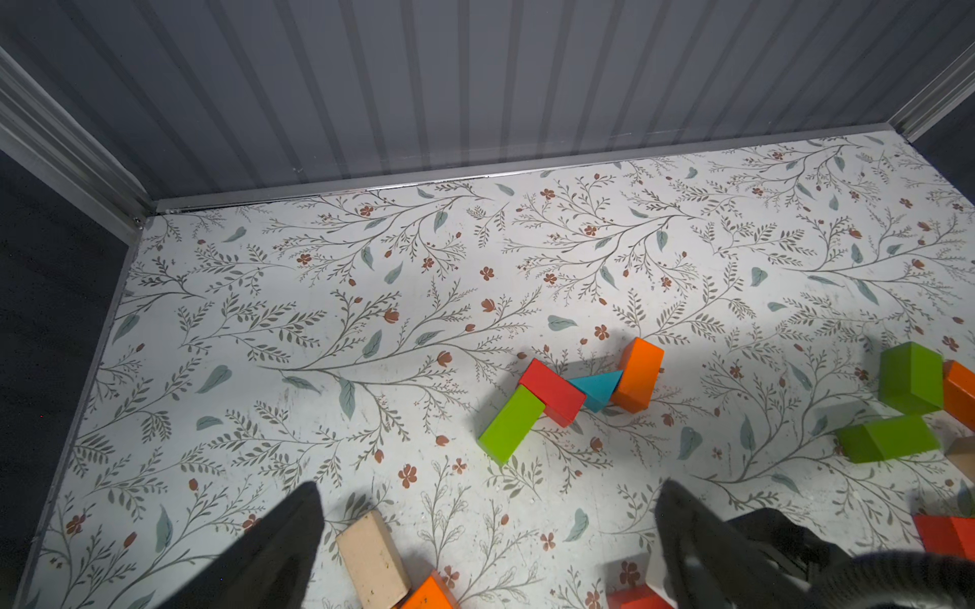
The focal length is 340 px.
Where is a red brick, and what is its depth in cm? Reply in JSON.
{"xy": [552, 389], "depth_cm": 31.4}
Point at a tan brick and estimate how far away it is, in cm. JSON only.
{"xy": [371, 559], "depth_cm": 25.1}
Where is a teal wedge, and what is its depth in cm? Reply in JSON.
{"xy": [595, 386], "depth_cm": 31.6}
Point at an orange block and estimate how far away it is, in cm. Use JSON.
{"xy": [638, 374], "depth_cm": 32.4}
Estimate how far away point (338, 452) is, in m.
0.308
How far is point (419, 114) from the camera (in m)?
0.428
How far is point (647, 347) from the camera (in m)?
0.336
